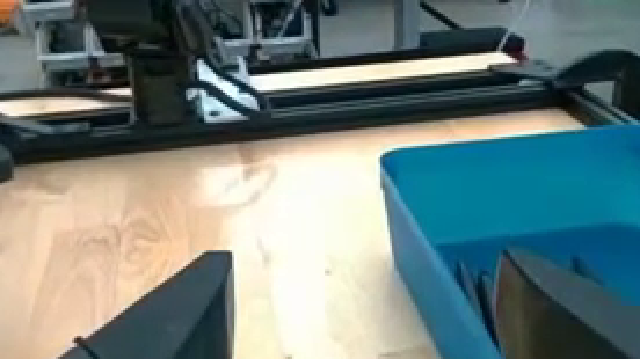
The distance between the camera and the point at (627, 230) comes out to 48.9 cm.
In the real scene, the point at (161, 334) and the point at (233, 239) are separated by 43.1 cm, point to point.
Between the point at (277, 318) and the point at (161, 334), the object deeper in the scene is the point at (277, 318).
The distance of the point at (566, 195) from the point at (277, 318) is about 20.5 cm.
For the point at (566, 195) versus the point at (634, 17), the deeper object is the point at (634, 17).
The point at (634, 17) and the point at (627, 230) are 373.7 cm apart.
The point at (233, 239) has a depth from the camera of 50.4 cm.
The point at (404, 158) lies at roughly 46.1 cm from the camera.
